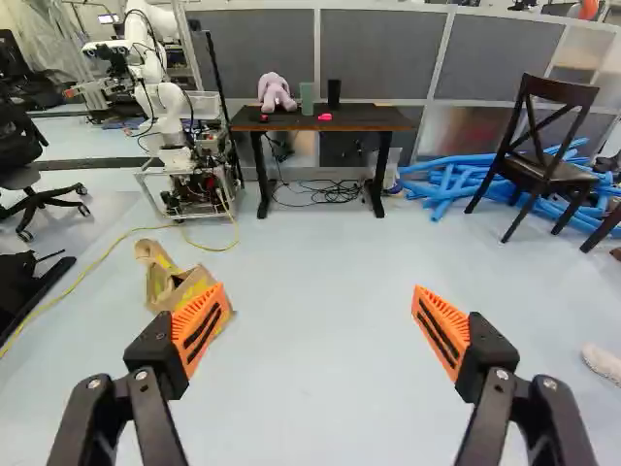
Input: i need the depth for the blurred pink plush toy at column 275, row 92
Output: 142.3 centimetres.
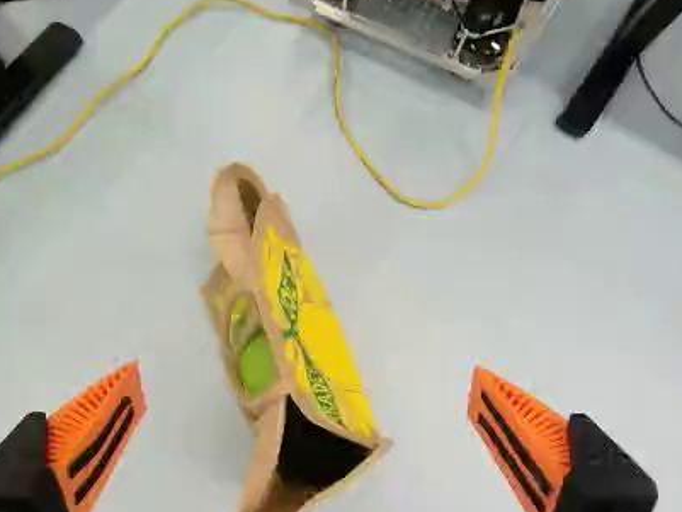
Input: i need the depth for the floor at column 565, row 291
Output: 85.6 centimetres.
